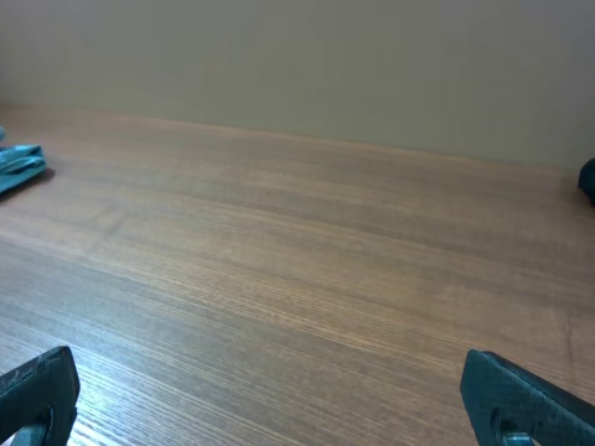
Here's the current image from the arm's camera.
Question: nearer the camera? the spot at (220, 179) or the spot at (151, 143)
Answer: the spot at (220, 179)

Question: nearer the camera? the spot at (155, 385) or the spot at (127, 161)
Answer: the spot at (155, 385)

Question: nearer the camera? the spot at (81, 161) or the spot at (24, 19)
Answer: the spot at (81, 161)

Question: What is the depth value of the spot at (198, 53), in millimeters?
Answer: 642mm

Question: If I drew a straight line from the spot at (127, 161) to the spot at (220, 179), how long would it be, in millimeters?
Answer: 161mm

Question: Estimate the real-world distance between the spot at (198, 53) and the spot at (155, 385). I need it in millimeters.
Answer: 535mm

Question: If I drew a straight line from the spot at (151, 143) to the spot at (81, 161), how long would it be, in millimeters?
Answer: 110mm

